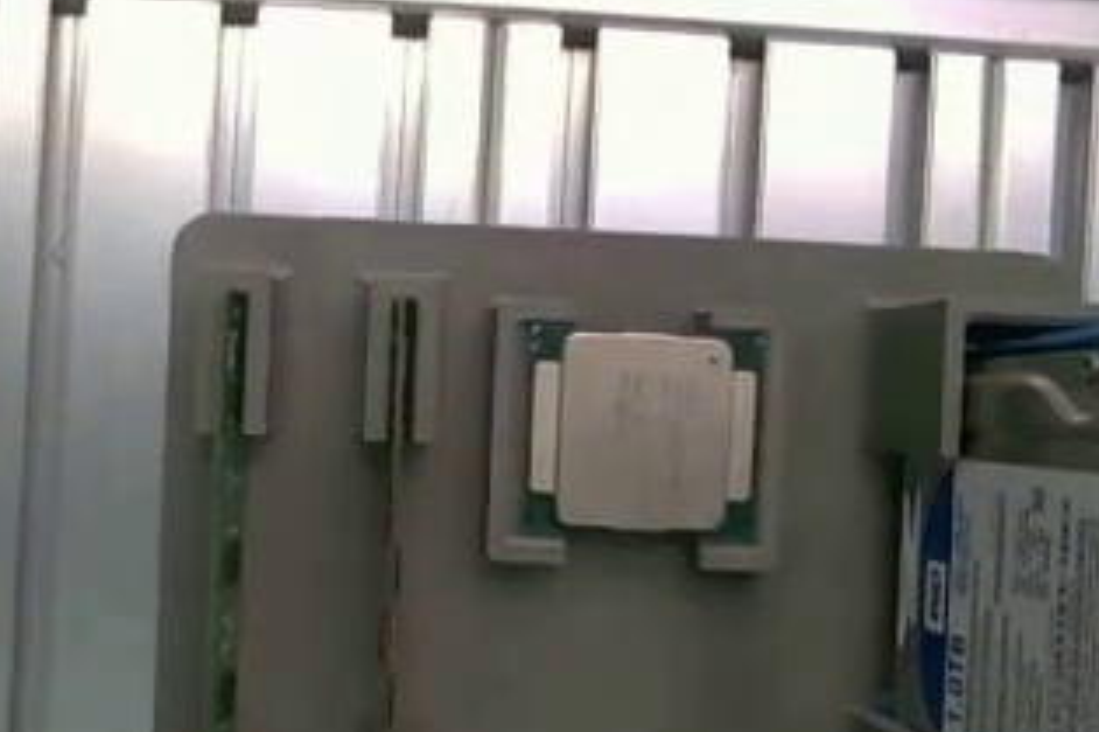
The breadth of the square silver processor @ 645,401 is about 38mm.
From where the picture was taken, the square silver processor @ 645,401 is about 302mm away.
